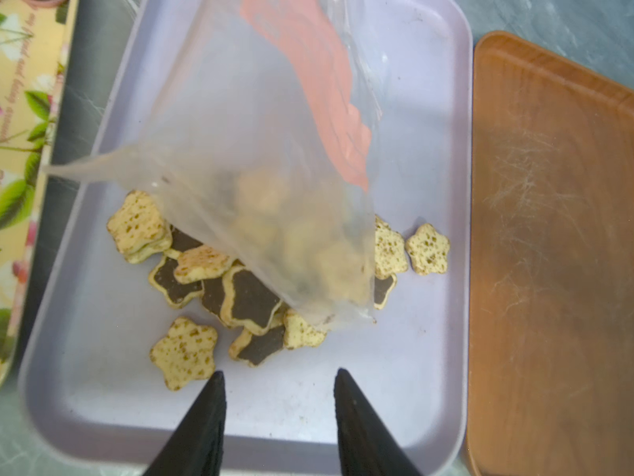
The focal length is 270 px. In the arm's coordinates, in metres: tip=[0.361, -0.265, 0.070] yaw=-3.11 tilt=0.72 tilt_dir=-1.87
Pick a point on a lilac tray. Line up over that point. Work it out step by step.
Lilac tray: at (87, 391)
Where the gripper would land: (262, 359)
Gap right in the picture ≈ -0.078 m
Gap up in the picture ≈ -0.011 m
Picture right, in the arm's axes = (cos(yaw), sin(yaw)) = (cos(-3.11), sin(-3.11)) = (-1.000, -0.032)
Picture up, in the arm's axes = (-sin(yaw), cos(yaw)) = (0.032, -1.000)
Move = gap right × picture right + gap up × picture up = -0.078 × (-1.000, -0.032) + (-0.011) × (0.032, -1.000) = (0.078, 0.013) m
Goal = tip + move = (0.361, -0.265) + (0.078, 0.013) = (0.439, -0.252) m
Distance to move = √(0.078² + 0.013²) = 0.079 m
Already lined up (within 0.02 m)? 0.079 ≥ 0.02, so no
